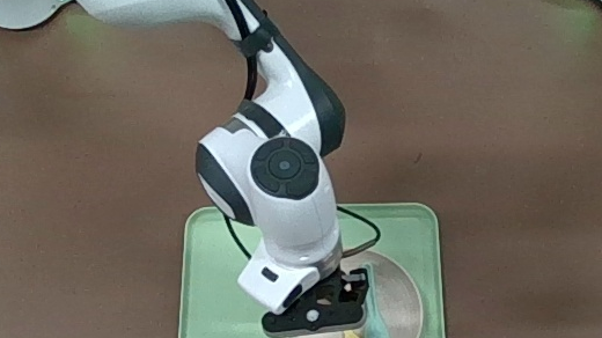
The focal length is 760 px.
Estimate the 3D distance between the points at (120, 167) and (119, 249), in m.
0.141
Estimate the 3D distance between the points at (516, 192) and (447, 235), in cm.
13.4
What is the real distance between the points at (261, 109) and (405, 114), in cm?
45.7
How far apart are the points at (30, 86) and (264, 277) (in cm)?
65.9
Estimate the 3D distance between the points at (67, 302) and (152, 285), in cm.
12.6
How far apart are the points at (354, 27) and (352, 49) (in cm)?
4.6
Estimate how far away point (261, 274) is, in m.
0.867
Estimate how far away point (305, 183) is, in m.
0.748
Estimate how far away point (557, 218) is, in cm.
116.3
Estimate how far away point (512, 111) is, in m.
1.233
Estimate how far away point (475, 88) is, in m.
1.245
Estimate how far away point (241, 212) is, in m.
0.816
